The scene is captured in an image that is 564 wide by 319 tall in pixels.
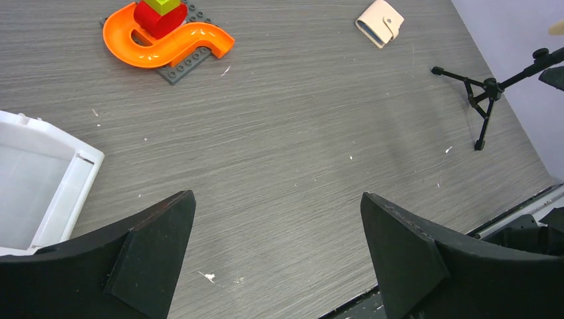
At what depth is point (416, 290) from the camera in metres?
0.088

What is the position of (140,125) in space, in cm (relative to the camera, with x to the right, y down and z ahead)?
(-18.2, -4.5, 36.7)

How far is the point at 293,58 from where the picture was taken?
495 millimetres

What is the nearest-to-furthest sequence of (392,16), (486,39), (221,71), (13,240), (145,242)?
(145,242)
(13,240)
(221,71)
(392,16)
(486,39)

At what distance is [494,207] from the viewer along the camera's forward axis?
55.9 centimetres

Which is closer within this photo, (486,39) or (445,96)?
(445,96)

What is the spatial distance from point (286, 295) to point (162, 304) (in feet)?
0.941

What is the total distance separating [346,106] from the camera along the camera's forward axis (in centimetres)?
50.3

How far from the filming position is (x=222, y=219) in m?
0.366

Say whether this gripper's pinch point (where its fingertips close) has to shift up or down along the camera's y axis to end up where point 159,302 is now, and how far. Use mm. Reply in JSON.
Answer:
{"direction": "down", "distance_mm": 35}

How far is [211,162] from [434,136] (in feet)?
1.423

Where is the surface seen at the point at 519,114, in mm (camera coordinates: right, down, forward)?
(585, -112, 700)

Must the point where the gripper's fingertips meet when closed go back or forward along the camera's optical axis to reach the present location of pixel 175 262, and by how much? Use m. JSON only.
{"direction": "back", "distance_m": 0.028}

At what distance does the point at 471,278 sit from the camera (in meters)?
0.062

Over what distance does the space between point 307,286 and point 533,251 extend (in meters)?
0.393

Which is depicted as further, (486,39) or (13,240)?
(486,39)

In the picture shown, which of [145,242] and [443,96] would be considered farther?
[443,96]

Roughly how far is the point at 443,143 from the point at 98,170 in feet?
1.905

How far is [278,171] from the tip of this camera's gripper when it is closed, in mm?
266

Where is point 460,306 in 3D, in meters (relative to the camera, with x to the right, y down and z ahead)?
(0.043, 0.035, 0.068)

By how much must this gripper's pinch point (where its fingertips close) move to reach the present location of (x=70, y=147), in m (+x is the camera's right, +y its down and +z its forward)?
(-0.210, -0.031, 0.136)

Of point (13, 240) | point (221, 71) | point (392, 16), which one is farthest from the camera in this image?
point (392, 16)

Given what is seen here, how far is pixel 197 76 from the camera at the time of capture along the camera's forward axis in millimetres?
419

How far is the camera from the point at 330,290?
1.271 feet

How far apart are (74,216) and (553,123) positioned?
0.923 m

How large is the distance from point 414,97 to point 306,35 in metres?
0.250

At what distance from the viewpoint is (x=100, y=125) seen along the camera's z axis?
350mm
